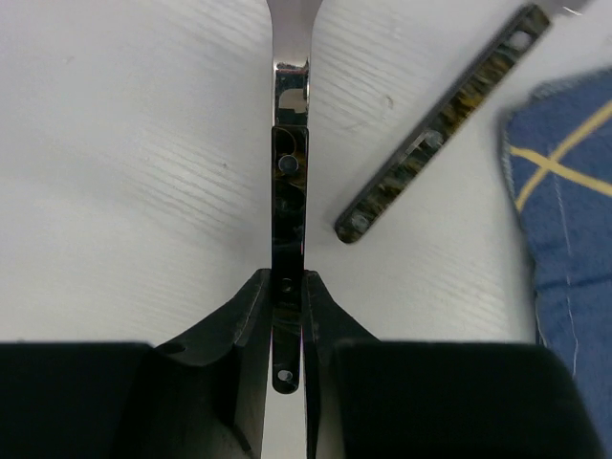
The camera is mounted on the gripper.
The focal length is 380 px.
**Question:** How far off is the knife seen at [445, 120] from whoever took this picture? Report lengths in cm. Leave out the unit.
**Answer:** 15.0

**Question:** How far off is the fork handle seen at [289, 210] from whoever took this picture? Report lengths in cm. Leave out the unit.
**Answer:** 12.9

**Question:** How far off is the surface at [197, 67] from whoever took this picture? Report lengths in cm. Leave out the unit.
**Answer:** 14.5

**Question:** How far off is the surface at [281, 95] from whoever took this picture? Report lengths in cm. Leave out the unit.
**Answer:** 11.9

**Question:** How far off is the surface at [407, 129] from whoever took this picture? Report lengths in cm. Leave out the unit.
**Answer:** 15.7

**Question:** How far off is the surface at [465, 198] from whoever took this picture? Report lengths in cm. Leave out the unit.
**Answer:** 17.0

